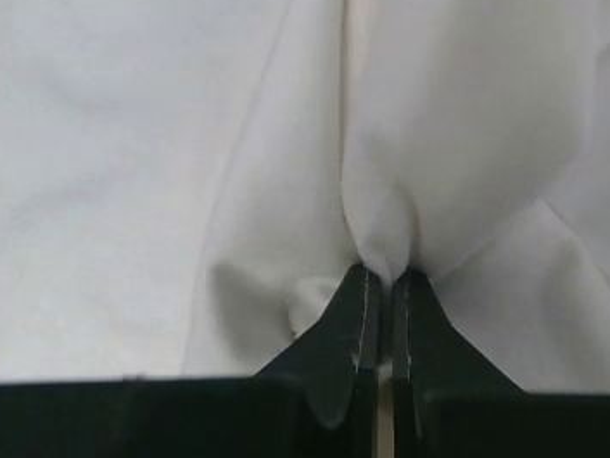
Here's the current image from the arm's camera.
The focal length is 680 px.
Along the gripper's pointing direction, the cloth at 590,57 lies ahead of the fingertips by 27 millimeters.
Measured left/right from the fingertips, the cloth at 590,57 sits 40 millimeters right.
